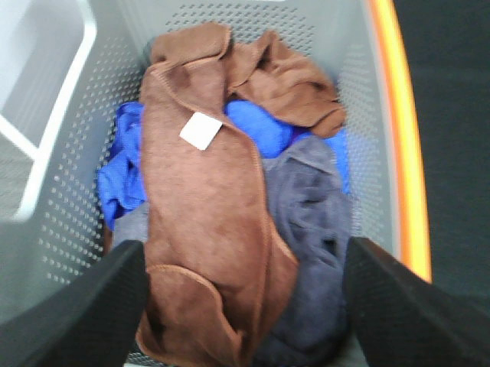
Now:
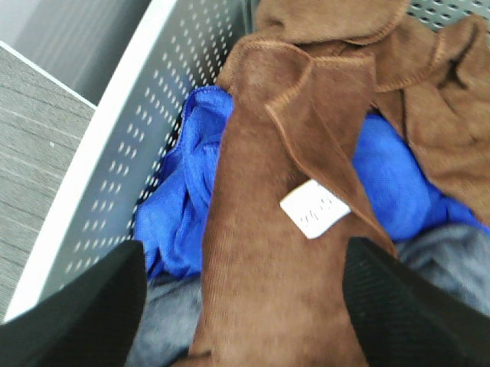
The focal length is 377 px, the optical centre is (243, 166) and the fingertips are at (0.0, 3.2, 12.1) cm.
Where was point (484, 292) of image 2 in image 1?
[325, 165]
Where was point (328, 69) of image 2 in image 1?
[192, 69]
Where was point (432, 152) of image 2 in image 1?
[270, 101]
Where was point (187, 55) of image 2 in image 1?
[108, 85]
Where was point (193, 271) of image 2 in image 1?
[142, 202]
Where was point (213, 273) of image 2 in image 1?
[149, 175]
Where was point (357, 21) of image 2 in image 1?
[205, 46]
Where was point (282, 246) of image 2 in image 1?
[188, 157]
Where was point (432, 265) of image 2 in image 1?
[291, 160]
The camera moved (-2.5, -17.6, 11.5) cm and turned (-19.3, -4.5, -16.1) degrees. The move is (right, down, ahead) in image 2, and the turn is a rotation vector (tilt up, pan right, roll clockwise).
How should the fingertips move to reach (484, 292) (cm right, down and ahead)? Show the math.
In image 1: (325, 165)
Lens distortion: small
With the camera's turn undone = (325, 165) rotated by (19.3, 4.5, 16.1) degrees = (377, 63)
Parallax in y = 63 - 292 = -229 px
Pixels from centre = 63 - 166 = -103 px
Depth = (focal length · move down - pixels from centre · move ahead) / parallax = (377 · (-17.6) - (-103) · 11.5) / (-229) = (-6635.2 - (-1184.5)) / (-229) = -5450.7 / (-229) = 23.8 cm
Right of the camera ≈ 15.0 cm
Down from the camera ≈ 7.9 cm
Offset = (right, down, depth) - fingertips = (15.0, 7.9, 23.8) - (0.0, 3.2, 12.1) = (15.0, 4.7, 11.7) cm
Between the fingers? no
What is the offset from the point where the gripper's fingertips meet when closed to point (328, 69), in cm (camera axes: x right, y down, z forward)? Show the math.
In image 1: (192, 69)
Lens distortion: small
With the camera's turn undone = (192, 69) rotated by (19.3, 4.5, 16.1) degrees = (269, -92)
Parallax in y = -92 - 69 = -161 px
Pixels from centre = -92 - 166 = -258 px
Depth = (focal length · move down - pixels from centre · move ahead) / parallax = (377 · (-17.6) - (-258) · 11.5) / (-161) = (-6635.2 - (-2967)) / (-161) = -3668.2 / (-161) = 22.8 cm
Right of the camera = (x - centre x) · depth / focal length = (328 - 243) · 22.8 / 377 = 5.1 cm
Down from the camera = (y - centre y) · depth / focal length = (69 - 166) · 22.8 / 377 = -5.9 cm
Offset = (right, down, depth) - fingertips = (5.1, -5.9, 22.8) - (0.0, 3.2, 12.1) = (5.1, -9.1, 10.7) cm
Between the fingers? no
